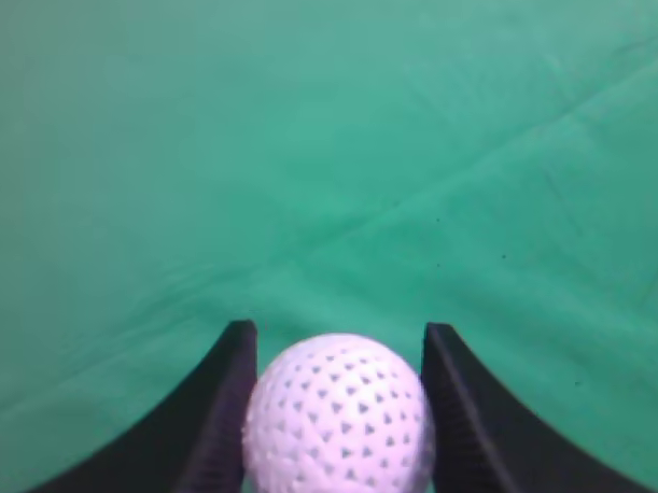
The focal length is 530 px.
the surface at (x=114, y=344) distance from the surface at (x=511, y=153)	17.1cm
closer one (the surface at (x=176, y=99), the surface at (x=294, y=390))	the surface at (x=294, y=390)
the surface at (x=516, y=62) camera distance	20.0cm
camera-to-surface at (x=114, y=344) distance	21.0cm
